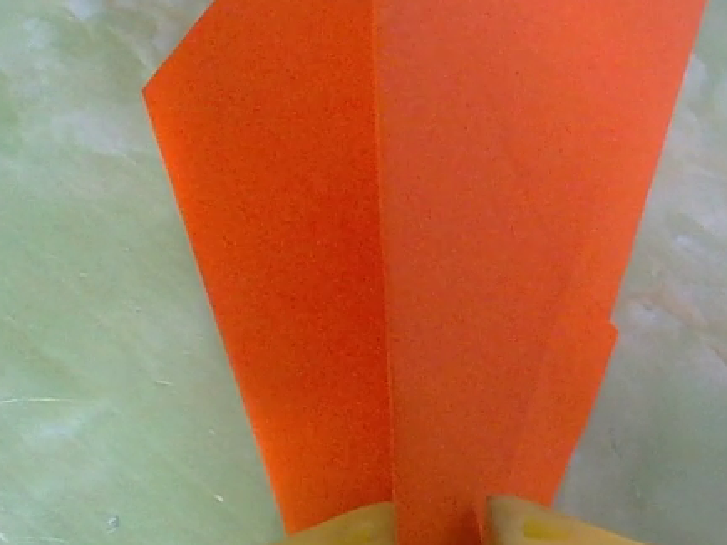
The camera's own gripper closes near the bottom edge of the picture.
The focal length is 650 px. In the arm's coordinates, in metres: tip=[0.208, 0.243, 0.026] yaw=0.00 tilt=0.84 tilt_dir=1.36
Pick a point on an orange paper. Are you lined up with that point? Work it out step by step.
Orange paper: pixel (409, 116)
Going straight down, the gripper lands at: (447, 531)
Offset right in the picture: about -0.003 m
Offset up in the picture: about 0.077 m
Picture right, in the arm's axes = (cos(yaw), sin(yaw)) = (cos(0.00), sin(0.00)) = (1.000, 0.000)
Picture up, in the arm's axes = (-sin(yaw), cos(yaw)) = (0.000, 1.000)
Move = offset right * picture right + offset up * picture up = -0.003 * (1.000, 0.000) + 0.077 * (0.000, 1.000) = (-0.003, 0.077) m
Target = tip + move = (0.208, 0.243) + (-0.003, 0.077) = (0.205, 0.320) m
Distance to move = sqrt((-0.003)^2 + 0.077^2) = 0.077 m
Lined up (within 0.02 m)? 0.077 >= 0.02, so no
